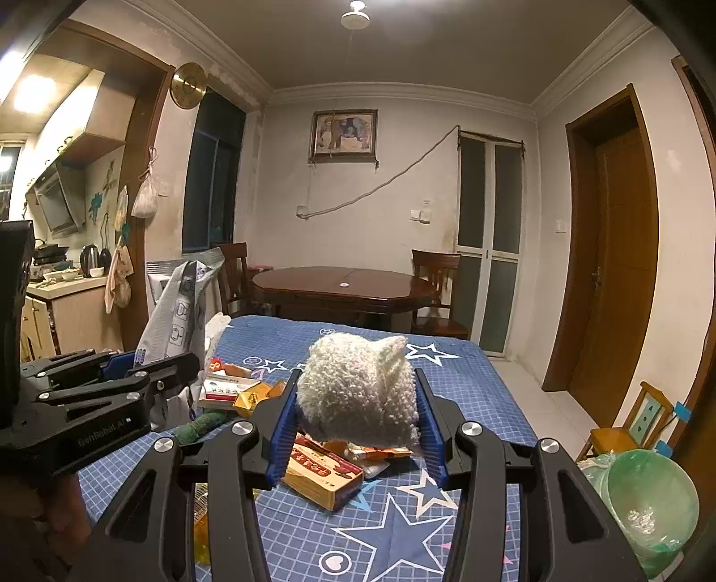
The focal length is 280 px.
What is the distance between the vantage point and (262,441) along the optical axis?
73 millimetres

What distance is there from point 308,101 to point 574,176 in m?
2.43

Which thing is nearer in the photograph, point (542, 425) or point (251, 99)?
point (542, 425)

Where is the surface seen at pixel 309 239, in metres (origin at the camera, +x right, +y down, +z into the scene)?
(-0.427, -0.580, 2.394)

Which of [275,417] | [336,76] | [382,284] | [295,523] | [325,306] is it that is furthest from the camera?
[336,76]

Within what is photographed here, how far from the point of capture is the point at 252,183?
2.31 m

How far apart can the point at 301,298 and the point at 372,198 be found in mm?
1369

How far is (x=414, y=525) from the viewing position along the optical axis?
0.657 feet

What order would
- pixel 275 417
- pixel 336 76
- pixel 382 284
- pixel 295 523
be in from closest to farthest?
pixel 275 417
pixel 295 523
pixel 382 284
pixel 336 76

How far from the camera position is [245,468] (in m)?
0.06

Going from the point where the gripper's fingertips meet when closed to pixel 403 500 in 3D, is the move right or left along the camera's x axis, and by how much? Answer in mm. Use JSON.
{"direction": "right", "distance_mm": 48}

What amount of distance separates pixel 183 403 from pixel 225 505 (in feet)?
0.57

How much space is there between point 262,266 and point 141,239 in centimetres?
131.1

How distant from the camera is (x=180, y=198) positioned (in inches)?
56.61

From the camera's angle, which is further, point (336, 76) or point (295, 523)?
point (336, 76)

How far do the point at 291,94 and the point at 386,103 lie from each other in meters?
0.95

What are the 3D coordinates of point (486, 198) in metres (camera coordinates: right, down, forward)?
(1.165, -0.955, 2.167)

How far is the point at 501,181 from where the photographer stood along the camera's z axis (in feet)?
6.92

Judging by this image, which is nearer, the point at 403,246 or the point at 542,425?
the point at 542,425

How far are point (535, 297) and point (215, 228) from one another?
2.90 metres

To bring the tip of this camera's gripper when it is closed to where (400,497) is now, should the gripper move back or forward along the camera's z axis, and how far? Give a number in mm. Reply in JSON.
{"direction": "forward", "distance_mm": 110}

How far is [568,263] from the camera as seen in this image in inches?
64.02

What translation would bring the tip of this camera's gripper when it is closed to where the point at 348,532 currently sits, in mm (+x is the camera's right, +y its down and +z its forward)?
(-9, 176, 63)

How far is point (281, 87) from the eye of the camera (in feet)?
6.71

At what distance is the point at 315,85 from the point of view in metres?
2.04

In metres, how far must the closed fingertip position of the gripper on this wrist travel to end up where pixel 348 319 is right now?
1.20

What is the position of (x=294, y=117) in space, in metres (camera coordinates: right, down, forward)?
(-0.600, -1.789, 2.152)
